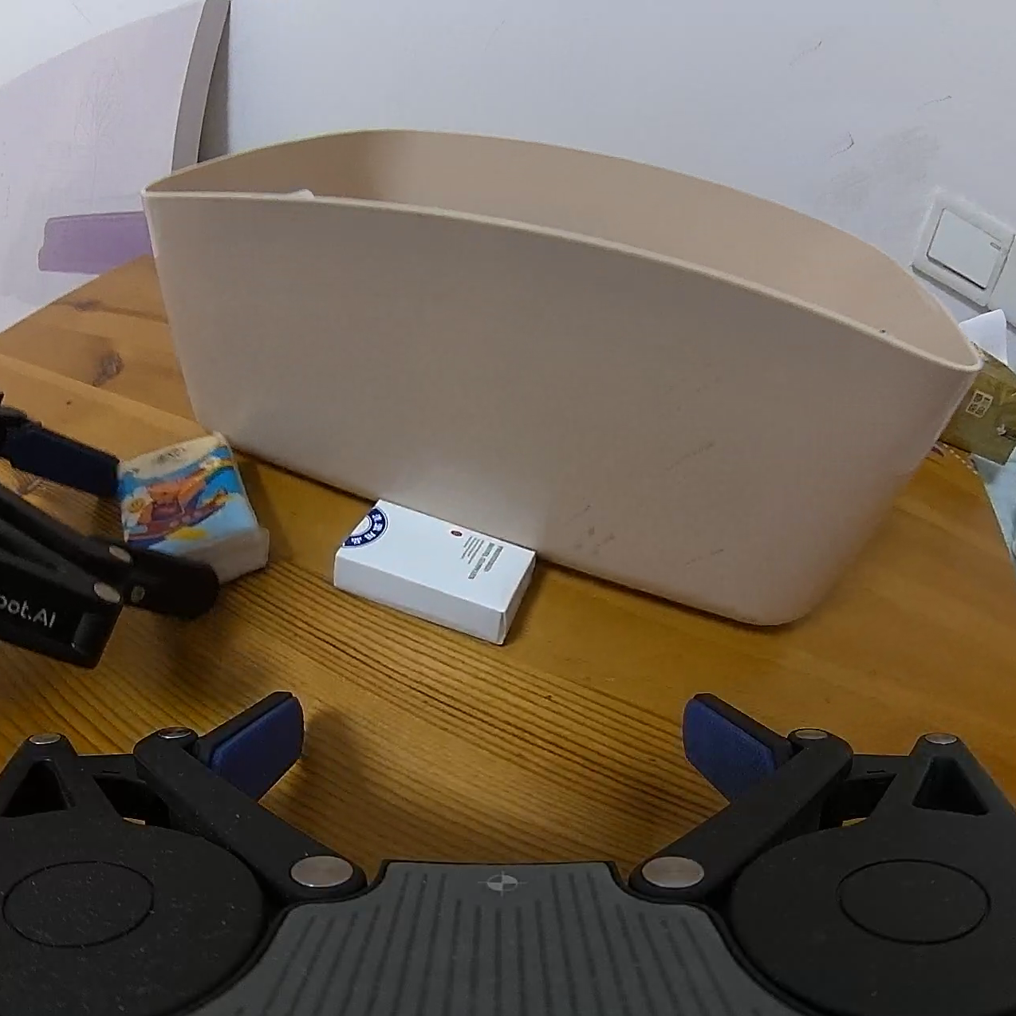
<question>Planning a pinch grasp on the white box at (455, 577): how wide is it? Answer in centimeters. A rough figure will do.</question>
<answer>3 centimeters.</answer>
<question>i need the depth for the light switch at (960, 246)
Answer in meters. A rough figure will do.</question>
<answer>0.36 meters.</answer>
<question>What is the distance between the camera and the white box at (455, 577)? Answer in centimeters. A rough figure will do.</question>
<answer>18 centimeters.</answer>
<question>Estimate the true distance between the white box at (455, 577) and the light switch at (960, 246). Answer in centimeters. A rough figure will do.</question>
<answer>54 centimeters.</answer>
